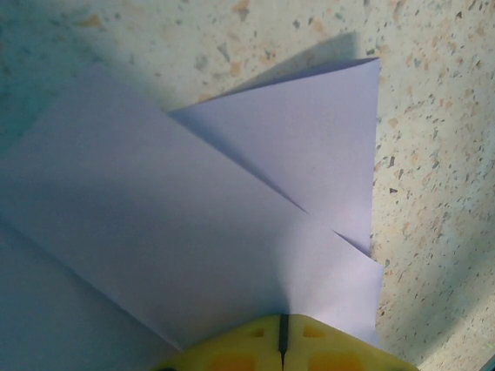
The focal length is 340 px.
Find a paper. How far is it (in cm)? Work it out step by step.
Pixel: (200, 250)
Edges: (140, 320), (245, 171)
Apparent span = sqrt((245 - 140)**2 + (320 - 171)**2) = 182 px
Real span ~ 3.6 cm
Depth = focal length * real span / apparent span = 340 * 3.6 / 182 = 6.7 cm
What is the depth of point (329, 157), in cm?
7.9
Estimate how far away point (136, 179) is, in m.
0.055
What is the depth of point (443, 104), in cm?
9.8
